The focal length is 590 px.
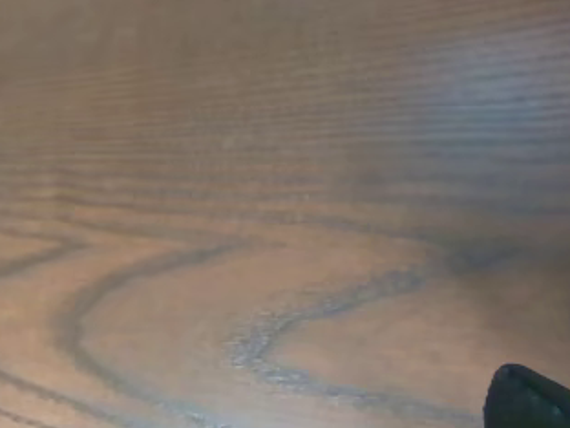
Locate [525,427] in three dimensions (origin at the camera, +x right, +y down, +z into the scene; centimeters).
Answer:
(3.4, 3.0, 9.2)

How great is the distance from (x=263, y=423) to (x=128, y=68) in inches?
7.75

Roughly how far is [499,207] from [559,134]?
3.5 centimetres

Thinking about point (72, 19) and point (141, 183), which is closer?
point (141, 183)

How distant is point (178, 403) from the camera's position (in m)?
0.25

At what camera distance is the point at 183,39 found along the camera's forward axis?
0.31 metres

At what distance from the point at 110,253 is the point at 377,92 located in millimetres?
146

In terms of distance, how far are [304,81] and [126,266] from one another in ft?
0.40

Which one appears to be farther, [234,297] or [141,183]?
[141,183]

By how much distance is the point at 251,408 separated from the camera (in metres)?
0.24

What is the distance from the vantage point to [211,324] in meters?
0.26

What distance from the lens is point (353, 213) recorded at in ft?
0.84

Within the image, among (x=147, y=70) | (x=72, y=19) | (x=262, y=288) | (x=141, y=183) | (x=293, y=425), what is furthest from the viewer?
(x=72, y=19)

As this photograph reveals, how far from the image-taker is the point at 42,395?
273 mm

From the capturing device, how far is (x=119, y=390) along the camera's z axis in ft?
0.86

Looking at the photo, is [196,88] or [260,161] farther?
[196,88]

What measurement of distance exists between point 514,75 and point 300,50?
0.09m

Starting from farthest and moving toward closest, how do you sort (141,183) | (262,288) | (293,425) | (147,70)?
(147,70) > (141,183) > (262,288) > (293,425)

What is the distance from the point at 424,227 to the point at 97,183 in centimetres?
16.3

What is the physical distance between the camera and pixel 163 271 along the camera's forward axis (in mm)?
273

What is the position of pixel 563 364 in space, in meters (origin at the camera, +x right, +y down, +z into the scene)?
(0.092, 0.050, 0.217)

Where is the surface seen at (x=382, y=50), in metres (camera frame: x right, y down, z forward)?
(0.042, -0.073, 0.273)

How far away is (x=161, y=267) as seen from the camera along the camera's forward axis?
0.899 ft
